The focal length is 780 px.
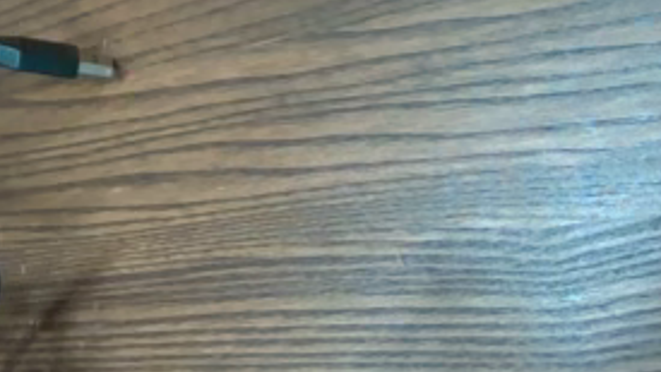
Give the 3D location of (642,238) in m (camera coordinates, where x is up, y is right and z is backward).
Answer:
(-0.014, 0.087, -0.216)

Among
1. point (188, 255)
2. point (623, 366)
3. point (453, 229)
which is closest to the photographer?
point (623, 366)

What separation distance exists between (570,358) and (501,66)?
0.288 feet

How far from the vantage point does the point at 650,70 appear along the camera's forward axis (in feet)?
0.721

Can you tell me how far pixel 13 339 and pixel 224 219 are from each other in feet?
0.312

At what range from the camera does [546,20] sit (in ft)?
0.762

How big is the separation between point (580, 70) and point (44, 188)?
0.645 feet

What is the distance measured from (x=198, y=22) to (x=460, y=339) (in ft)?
0.468

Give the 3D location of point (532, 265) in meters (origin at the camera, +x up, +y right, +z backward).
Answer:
(-0.023, 0.059, -0.227)

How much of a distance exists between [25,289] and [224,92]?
0.344 feet

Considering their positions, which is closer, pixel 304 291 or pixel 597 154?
pixel 597 154

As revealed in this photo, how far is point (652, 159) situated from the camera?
8.55 inches

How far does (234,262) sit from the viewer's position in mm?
263

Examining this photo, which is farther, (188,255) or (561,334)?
(188,255)

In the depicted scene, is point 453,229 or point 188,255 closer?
point 453,229

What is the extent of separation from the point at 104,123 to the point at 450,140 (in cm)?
13.0

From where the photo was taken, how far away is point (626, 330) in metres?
0.215

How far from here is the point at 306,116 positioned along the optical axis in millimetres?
259

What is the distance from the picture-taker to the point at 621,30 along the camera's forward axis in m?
0.224

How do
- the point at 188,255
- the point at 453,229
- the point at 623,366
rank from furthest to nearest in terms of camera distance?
the point at 188,255, the point at 453,229, the point at 623,366

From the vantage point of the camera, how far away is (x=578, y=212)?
223mm

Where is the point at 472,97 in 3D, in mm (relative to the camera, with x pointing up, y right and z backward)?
(28, 44, -239)

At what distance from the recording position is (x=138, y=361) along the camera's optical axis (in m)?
0.272
